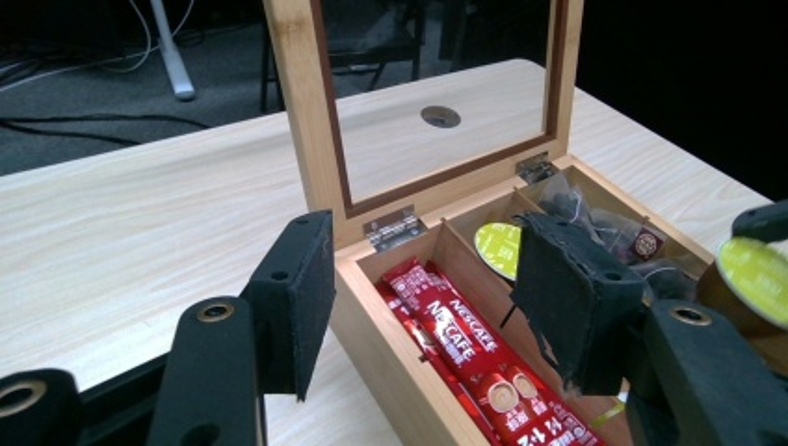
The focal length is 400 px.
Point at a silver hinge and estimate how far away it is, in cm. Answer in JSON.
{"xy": [398, 227], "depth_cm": 25.5}
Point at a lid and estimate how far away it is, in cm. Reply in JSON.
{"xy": [409, 144], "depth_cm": 25.2}
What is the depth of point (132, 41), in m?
1.755
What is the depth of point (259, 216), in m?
0.346
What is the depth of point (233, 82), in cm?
168.9
